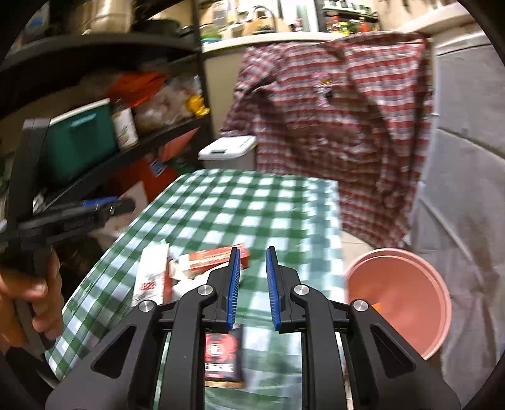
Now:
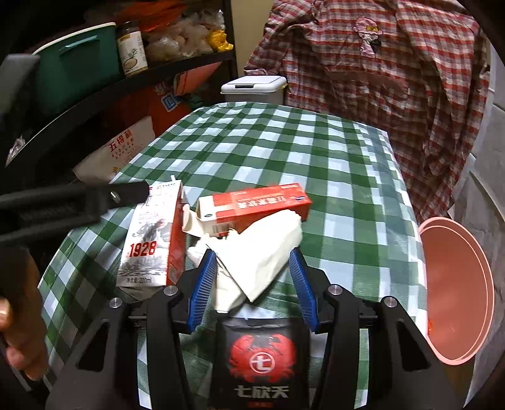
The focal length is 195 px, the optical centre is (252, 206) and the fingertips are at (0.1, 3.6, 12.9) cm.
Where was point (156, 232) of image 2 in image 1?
[155, 276]
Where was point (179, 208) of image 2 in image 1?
[168, 262]
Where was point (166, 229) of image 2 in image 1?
[161, 275]
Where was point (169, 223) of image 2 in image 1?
[162, 271]
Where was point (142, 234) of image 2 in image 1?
[147, 277]
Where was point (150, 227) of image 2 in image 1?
[151, 274]
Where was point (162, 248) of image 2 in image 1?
[159, 285]
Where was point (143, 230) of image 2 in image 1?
[147, 275]
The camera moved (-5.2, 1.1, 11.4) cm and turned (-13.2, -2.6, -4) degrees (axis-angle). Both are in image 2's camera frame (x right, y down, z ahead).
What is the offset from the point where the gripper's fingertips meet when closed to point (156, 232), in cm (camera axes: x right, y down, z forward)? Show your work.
Match in image 1: (155, 276)
Lens distortion: too large to triangulate
Estimated depth ≈ 14.8 cm
Right of the camera ≈ -8.1 cm
Down from the camera ≈ 2.2 cm
Offset = (right, down, depth) − fingertips = (-8.1, 2.2, 14.8) − (0.1, 3.6, 12.9) = (-8.2, -1.4, 1.9) cm
Between the fingers? no
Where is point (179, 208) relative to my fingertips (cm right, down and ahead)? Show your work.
Match in image 1: (168, 262)
Lens distortion: too large to triangulate
Estimated depth ≈ 17.9 cm
Right of the camera ≈ -7.0 cm
Down from the camera ≈ 0.2 cm
Offset = (right, down, depth) − fingertips = (-7.0, 0.2, 17.9) − (0.1, 3.6, 12.9) = (-7.1, -3.4, 5.0) cm
Between the fingers? no
